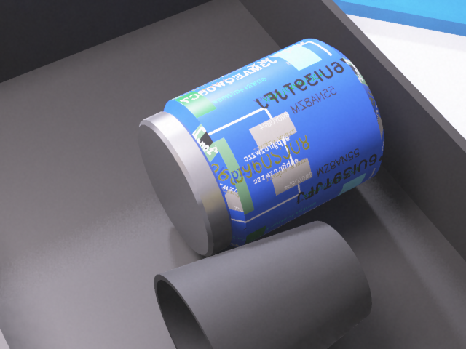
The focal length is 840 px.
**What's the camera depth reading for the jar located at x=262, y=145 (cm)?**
42.7

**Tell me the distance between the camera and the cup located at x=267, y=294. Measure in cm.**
38.8

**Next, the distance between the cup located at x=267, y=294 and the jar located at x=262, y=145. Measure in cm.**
8.0

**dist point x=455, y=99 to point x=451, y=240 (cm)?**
11.7

